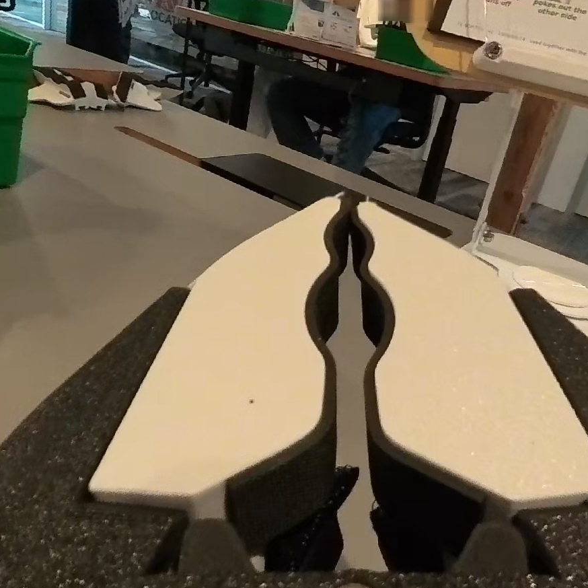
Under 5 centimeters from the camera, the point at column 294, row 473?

no

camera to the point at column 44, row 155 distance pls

~48.6 centimeters

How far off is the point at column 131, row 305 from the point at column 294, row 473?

~24.8 centimeters

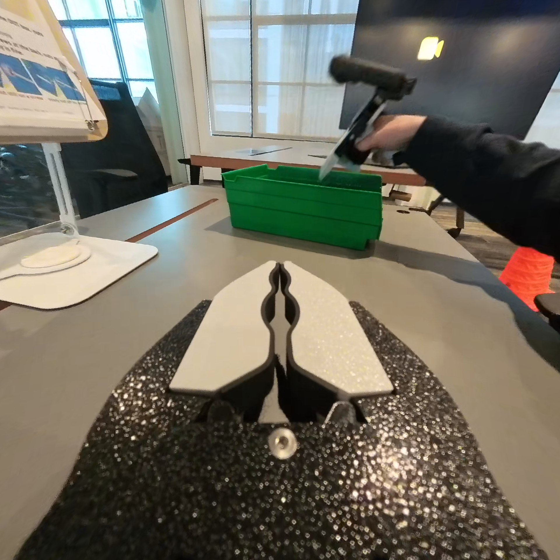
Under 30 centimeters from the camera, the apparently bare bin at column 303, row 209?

no

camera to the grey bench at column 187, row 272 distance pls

~32.7 centimeters

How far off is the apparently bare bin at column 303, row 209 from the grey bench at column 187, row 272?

~21.9 centimeters

